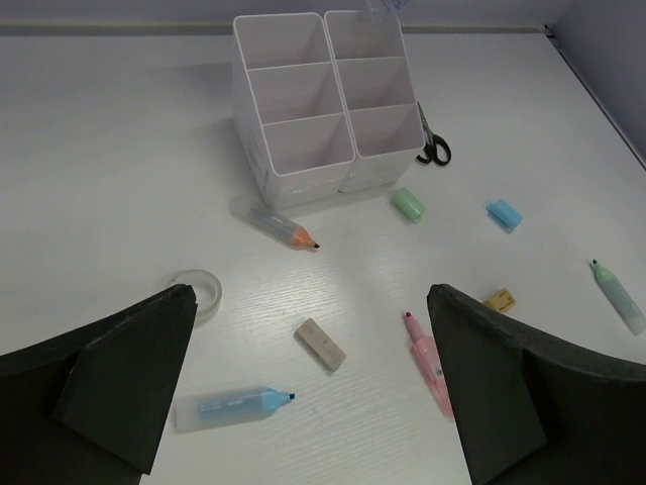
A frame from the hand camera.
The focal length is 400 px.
Operator: Would the hand remain short of the orange-tipped marker at (x=247, y=209) following a 400 mm forward move along its axis? Yes or no?
Robot: No.
Operator: Would the hand remain short of the green eraser at (x=407, y=202) following a 170 mm forward move along its axis? Yes or no?
Robot: Yes.
Operator: Would the hand remain short of the tan eraser at (x=310, y=333) following a 200 mm forward move along its axis? Yes or no?
Robot: No.
Operator: Would the hand remain short of the light-blue marker at (x=205, y=411) following a 10 mm forward move along its axis? Yes or no?
Robot: Yes.
Operator: Would the hand remain short of the blue eraser at (x=506, y=214) following a 390 mm forward move along its axis? Yes or no?
Robot: No.
Operator: Q: lateral offset of the orange-tipped marker at (x=247, y=209) from the end effector's fingertips.
Robot: Left 79 mm.
Operator: Is the tan eraser at (x=310, y=333) left or right of the gripper, and by how much?
Robot: Left 9 mm.
